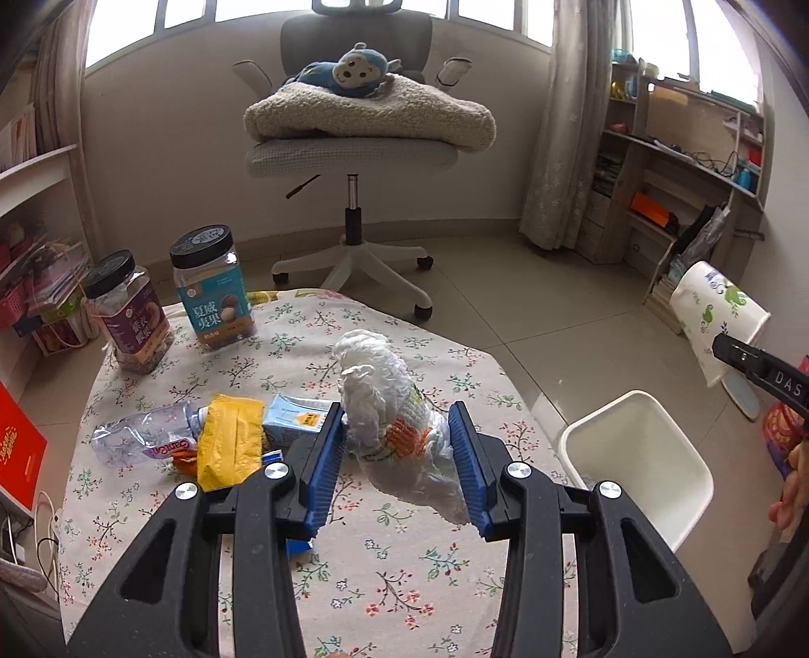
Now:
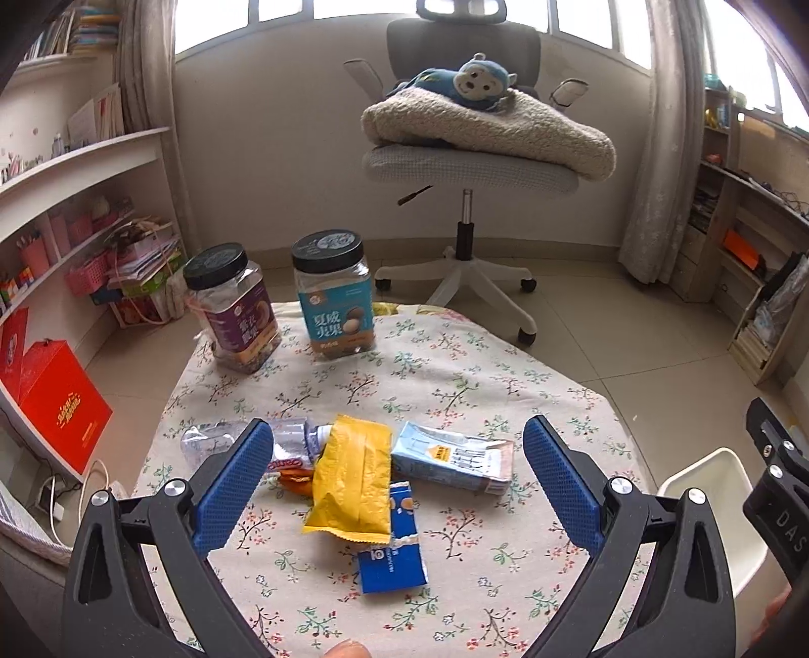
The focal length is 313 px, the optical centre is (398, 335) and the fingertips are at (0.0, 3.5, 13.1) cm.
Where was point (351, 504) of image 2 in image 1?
[227, 474]
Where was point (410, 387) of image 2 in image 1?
[286, 365]
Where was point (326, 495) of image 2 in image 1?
[205, 468]
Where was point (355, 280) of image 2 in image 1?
[225, 269]
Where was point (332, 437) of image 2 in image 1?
[210, 414]
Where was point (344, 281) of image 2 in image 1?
[215, 271]
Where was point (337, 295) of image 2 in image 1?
[210, 285]
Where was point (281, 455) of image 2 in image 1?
[172, 439]
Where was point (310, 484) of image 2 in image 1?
[196, 462]
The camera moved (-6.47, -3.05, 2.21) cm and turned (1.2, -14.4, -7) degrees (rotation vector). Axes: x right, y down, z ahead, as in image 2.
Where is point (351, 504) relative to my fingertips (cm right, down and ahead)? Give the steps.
In image 1: (227, 474)
Lens distortion: noticeable, but triangulation still works here
Corrected for the turn = (227, 474) rotated by (-1.2, 14.4, 7) degrees = (303, 452)
Disparity in y = 452 − 504 = -52 px
Pixels from centre = 452 − 335 = 117 px
Depth = (focal length × move down − pixels from centre × move ahead) ÷ disparity = (313 × (-3.05) − 117 × 2.21) ÷ (-52) = (-954.65 − 258.57) ÷ (-52) = -1213.22 ÷ (-52) = 23.3 cm
Right of the camera ≈ -4.0 cm
Down from the camera ≈ 14.3 cm
From the fingertips = (right, down, depth) − fingertips = (-4.0, 14.3, 23.3) − (0.0, 3.5, 13.1) = (-4.0, 10.8, 10.2) cm
Between the fingers? no
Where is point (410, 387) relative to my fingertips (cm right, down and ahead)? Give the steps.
In image 1: (286, 365)
Lens distortion: too large to triangulate
Depth by eye ≈ 39.0 cm
Right of the camera = (x − centre x) × depth ÷ focal length = (410 − 398) × 39.0 ÷ 313 = 1.5 cm
Down from the camera = (y − centre y) × depth ÷ focal length = (387 − 335) × 39.0 ÷ 313 = 6.5 cm
From the fingertips = (right, down, depth) − fingertips = (1.5, 6.5, 39.0) − (0.0, 3.5, 13.1) = (1.5, 3.0, 25.9) cm
Between the fingers? no
